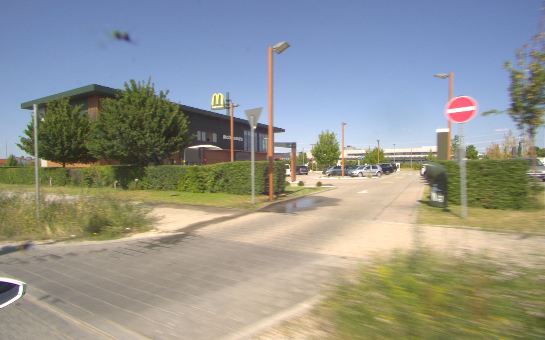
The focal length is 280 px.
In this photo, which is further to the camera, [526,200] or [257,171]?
[257,171]

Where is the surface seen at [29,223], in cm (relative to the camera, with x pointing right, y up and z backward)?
(-590, -112, -676)

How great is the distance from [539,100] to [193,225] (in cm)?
1025

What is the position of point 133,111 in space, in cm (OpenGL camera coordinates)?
(-778, 342, -1557)

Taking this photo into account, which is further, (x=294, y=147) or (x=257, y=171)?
(x=294, y=147)

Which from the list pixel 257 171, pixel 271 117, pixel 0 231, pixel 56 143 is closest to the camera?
pixel 0 231

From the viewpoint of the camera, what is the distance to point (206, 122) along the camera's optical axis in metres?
43.5

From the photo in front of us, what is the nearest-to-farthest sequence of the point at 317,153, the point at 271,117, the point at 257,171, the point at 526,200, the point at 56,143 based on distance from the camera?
the point at 526,200, the point at 271,117, the point at 257,171, the point at 56,143, the point at 317,153

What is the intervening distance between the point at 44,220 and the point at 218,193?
7.61m

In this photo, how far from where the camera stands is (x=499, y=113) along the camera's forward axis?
327 inches

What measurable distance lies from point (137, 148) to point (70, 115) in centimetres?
1071

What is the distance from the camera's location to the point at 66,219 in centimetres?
676

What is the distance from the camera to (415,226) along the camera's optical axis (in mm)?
6360

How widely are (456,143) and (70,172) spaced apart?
5569cm

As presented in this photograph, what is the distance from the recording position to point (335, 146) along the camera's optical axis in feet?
99.4

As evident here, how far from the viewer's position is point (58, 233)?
6.51m

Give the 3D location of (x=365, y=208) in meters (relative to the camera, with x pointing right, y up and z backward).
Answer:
(2.96, -1.04, -8.92)

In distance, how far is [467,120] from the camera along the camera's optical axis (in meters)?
6.53

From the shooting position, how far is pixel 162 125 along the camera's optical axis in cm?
1623

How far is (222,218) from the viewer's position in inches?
310

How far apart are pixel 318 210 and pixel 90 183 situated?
18412 millimetres

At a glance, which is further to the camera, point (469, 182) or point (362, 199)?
point (362, 199)

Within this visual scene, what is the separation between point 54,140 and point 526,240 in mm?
26560
